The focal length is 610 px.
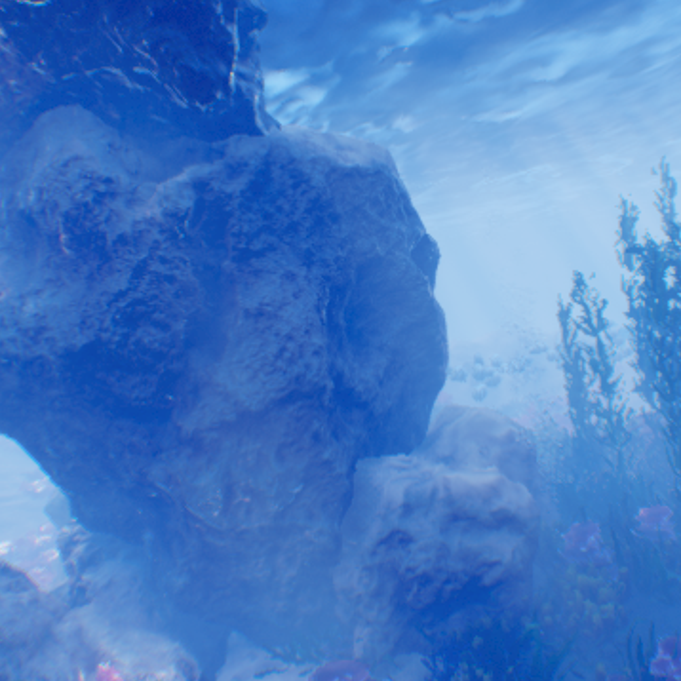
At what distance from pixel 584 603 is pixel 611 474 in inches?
211

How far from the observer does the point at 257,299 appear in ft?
35.9

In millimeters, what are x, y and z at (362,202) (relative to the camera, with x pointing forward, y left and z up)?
(12441, -482, 2933)

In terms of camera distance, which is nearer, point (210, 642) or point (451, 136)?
point (210, 642)

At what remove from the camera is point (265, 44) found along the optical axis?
45.3 ft

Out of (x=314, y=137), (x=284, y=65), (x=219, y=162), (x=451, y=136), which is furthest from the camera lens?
(x=451, y=136)

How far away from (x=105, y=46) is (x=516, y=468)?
1135cm

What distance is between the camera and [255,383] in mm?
10822

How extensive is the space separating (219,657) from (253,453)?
4.42m

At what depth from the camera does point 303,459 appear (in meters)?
11.4

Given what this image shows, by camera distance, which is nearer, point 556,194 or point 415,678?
point 415,678

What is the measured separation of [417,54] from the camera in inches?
610

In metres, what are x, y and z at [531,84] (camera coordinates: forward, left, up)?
(19.36, -6.55, 8.79)

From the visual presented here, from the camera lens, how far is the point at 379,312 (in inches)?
532

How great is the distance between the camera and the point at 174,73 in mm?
8783

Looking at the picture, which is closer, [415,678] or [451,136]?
[415,678]

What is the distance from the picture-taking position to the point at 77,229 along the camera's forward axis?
34.7 feet

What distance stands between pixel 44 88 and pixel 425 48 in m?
9.61

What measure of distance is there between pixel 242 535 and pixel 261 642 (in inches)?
83.1

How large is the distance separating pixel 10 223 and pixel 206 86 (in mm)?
4668

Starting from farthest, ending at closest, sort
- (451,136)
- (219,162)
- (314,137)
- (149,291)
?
(451,136), (314,137), (219,162), (149,291)

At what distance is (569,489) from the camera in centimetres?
1407

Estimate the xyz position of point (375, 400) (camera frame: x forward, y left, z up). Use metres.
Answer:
(13.09, -0.79, -1.18)
